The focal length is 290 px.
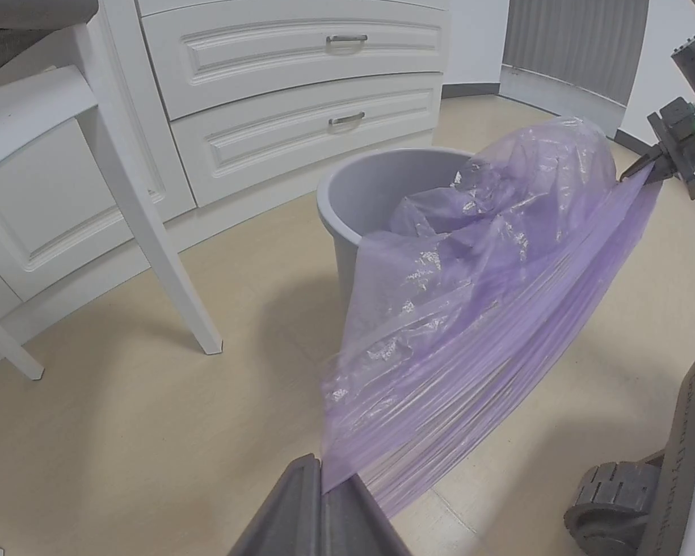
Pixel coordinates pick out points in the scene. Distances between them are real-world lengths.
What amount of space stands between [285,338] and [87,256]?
16.48 inches

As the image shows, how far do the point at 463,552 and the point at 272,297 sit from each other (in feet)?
1.479

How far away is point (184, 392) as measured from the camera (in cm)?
35.6

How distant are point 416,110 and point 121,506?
3.626ft

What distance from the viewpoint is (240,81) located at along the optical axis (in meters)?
0.472

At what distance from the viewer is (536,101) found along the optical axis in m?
2.063

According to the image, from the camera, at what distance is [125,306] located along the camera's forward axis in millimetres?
472

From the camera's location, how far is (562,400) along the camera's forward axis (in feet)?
1.142

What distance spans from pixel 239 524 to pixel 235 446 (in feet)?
0.310

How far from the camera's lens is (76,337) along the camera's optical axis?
412 mm

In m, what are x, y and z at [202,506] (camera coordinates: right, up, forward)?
(-0.163, -0.261, 0.250)

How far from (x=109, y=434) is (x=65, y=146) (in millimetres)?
455

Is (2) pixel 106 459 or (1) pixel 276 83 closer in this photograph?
(2) pixel 106 459

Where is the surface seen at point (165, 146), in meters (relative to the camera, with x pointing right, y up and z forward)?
(-0.316, 0.244, 0.447)

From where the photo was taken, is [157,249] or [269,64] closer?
[157,249]

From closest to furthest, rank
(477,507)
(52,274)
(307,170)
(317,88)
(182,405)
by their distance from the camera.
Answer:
(477,507) < (182,405) < (52,274) < (317,88) < (307,170)

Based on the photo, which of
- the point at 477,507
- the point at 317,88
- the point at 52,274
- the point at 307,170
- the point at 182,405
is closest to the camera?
the point at 477,507

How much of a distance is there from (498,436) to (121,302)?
679 mm

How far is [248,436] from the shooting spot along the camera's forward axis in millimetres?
319

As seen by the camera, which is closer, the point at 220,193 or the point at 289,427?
the point at 289,427

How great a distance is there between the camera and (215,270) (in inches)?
21.26

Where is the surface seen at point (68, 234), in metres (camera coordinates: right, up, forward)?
(-0.493, 0.095, 0.388)

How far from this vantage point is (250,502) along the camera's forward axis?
0.260 metres
